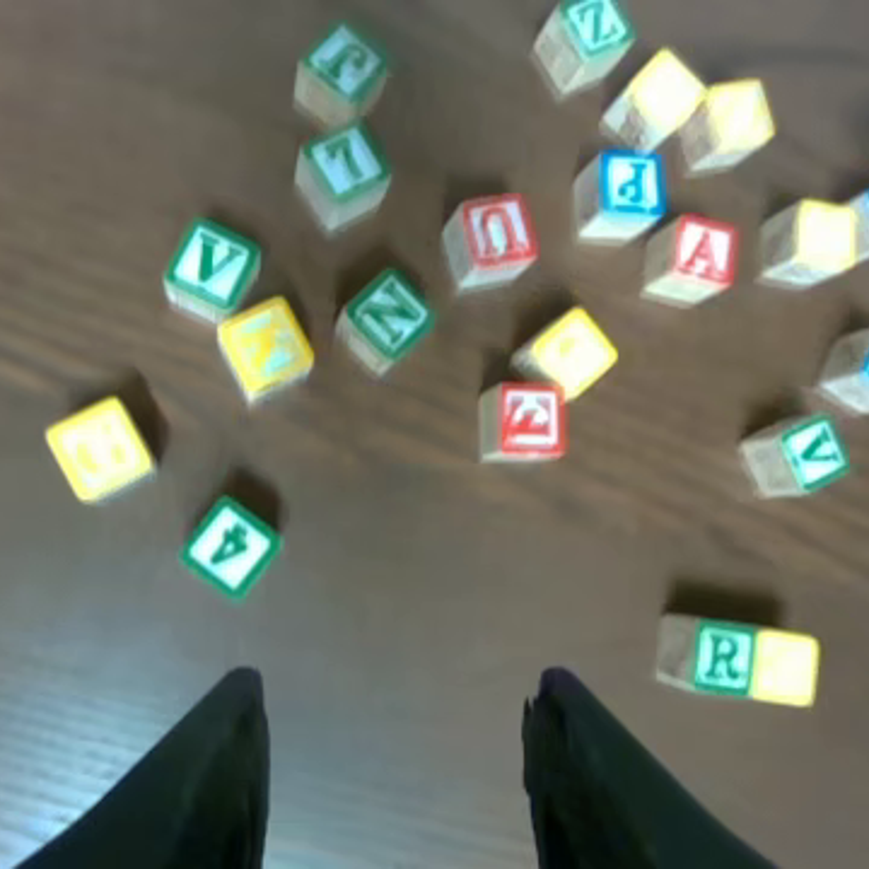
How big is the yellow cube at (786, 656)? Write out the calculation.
Actual span ≈ 3.1 cm
Edges: (781, 703), (790, 631)
Span in pixels = √((790 − 781)² + (703 − 631)²) = 73 px
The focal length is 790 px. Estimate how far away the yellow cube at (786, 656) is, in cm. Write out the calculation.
Depth = focal length × actual span / span in pixels = 790 × 3.1 / 73 = 33.5 cm
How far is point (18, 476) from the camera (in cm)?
32.0
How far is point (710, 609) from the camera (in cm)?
37.3
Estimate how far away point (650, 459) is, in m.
0.375
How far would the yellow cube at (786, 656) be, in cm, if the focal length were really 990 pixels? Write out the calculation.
Depth = focal length × actual span / span in pixels = 990 × 3.1 / 73 = 42.0 cm
